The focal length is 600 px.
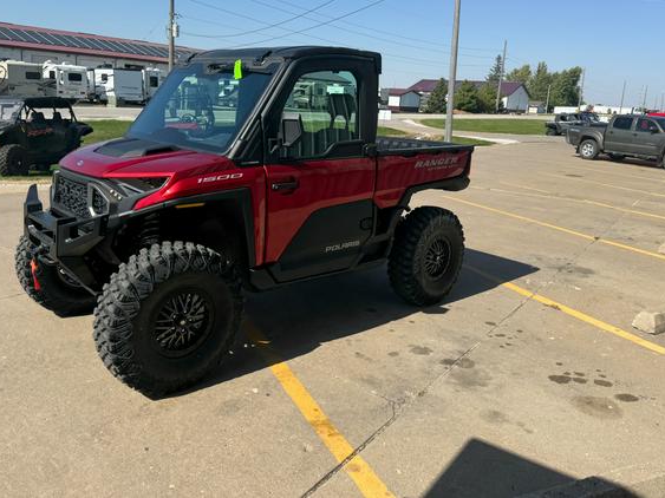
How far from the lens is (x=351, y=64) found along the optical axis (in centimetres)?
455

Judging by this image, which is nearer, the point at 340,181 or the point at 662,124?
the point at 340,181

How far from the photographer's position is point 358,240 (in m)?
4.81

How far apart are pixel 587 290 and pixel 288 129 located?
4.09 meters

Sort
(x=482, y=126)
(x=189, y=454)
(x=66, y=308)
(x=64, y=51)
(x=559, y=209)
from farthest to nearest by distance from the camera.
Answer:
(x=64, y=51)
(x=482, y=126)
(x=559, y=209)
(x=66, y=308)
(x=189, y=454)

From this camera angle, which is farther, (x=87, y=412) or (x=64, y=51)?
(x=64, y=51)

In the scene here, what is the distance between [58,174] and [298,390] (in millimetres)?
2272

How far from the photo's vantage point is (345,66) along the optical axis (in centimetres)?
451

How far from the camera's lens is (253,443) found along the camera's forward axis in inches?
129

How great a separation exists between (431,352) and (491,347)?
1.73 feet

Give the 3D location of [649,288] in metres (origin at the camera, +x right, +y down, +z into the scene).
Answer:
(3.45, 0.43, 6.66)

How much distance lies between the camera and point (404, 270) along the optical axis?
17.4ft

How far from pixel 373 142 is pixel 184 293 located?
193cm

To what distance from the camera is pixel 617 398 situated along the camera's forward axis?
404 cm

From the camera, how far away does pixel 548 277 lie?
22.5ft

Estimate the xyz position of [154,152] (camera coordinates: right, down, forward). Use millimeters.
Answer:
(-1171, -632, 3894)

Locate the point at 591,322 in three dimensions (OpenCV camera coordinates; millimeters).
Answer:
(2327, 664, 5476)

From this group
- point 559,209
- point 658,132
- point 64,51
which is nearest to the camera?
point 559,209

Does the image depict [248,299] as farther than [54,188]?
Yes

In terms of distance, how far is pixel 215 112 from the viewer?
13.8ft

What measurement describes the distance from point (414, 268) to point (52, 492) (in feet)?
11.1

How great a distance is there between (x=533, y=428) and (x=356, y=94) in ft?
8.73

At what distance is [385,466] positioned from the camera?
313cm
